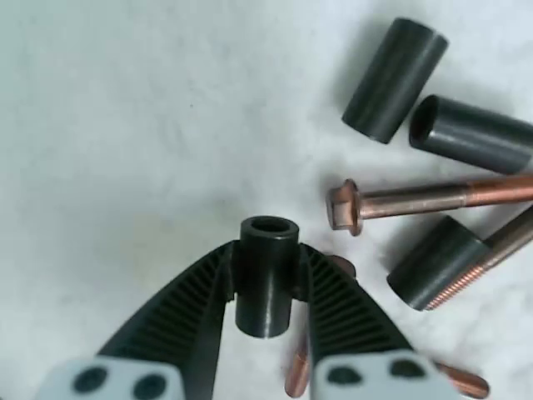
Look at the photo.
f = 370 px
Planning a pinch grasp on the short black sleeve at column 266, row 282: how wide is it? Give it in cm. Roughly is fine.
2 cm
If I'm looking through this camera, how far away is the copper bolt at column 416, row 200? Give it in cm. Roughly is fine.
13 cm
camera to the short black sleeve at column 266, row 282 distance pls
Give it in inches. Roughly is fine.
5 in
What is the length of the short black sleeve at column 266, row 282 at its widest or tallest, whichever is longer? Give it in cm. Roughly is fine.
4 cm
